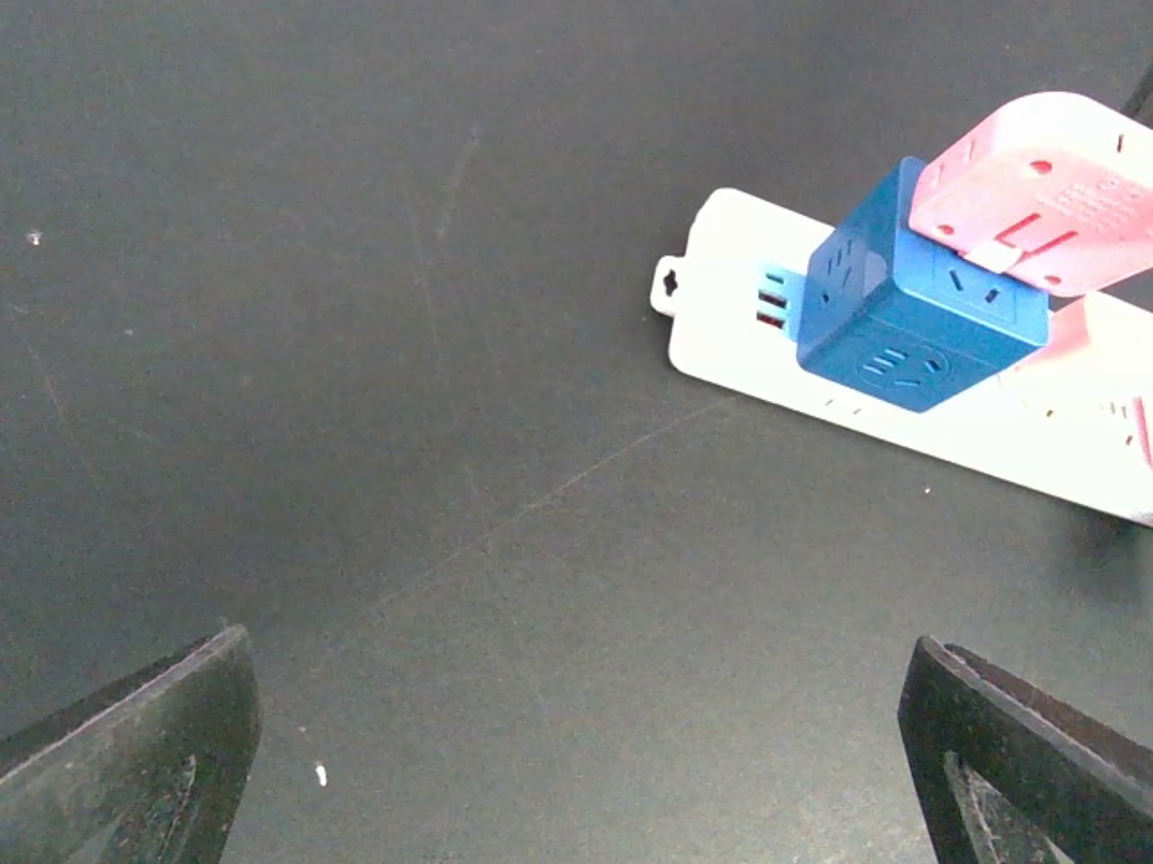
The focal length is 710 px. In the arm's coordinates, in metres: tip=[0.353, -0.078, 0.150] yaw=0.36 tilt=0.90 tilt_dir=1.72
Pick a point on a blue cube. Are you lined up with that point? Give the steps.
Blue cube: at (910, 306)
Where the gripper would land if lowered vertically: (469, 725)
Gap right in the picture ≈ 0.122 m
Gap up in the picture ≈ 0.122 m
Picture right, in the arm's axes = (cos(yaw), sin(yaw)) = (cos(0.36), sin(0.36)) = (0.936, 0.352)
Picture up, in the arm's axes = (-sin(yaw), cos(yaw)) = (-0.352, 0.936)
Move = gap right · picture right + gap up · picture up = 0.122 · (0.936, 0.352) + 0.122 · (-0.352, 0.936) = (0.071, 0.157) m
Goal = tip + move = (0.353, -0.078) + (0.071, 0.157) = (0.424, 0.079) m
Length of the move = √(0.071² + 0.157²) = 0.172 m
Lined up (within 0.02 m)? 0.172 ≥ 0.02, so no
